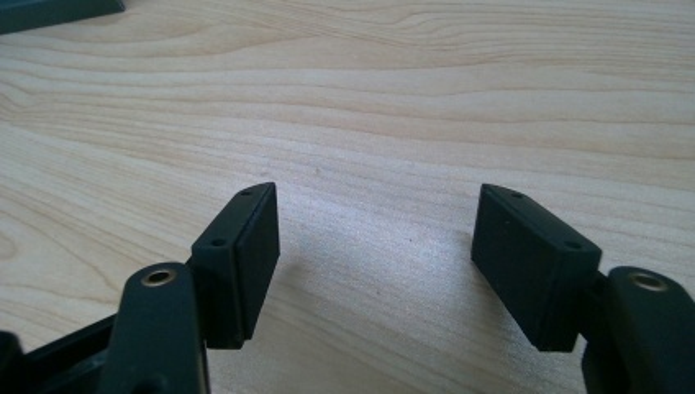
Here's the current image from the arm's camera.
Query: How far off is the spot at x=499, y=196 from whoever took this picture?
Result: 8.5 centimetres
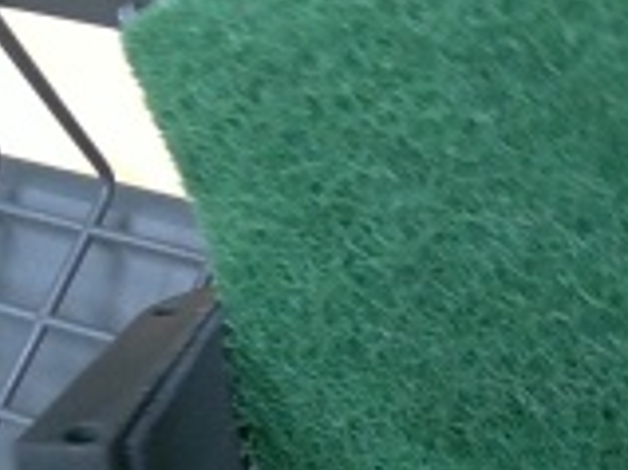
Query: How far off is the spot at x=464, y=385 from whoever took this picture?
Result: 7.7 centimetres
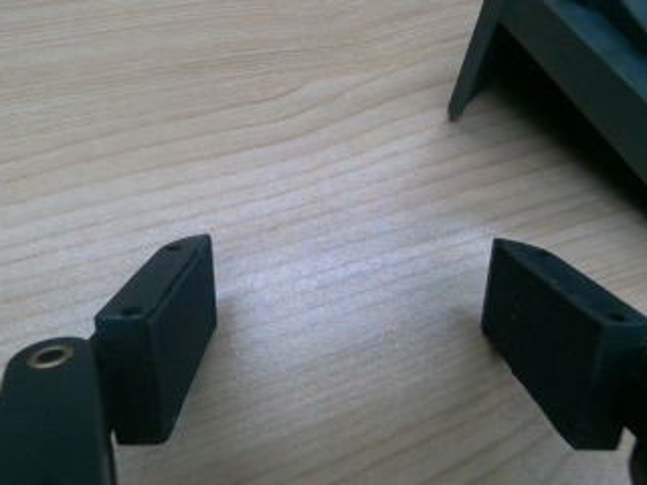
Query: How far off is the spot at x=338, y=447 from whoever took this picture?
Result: 9.6 centimetres
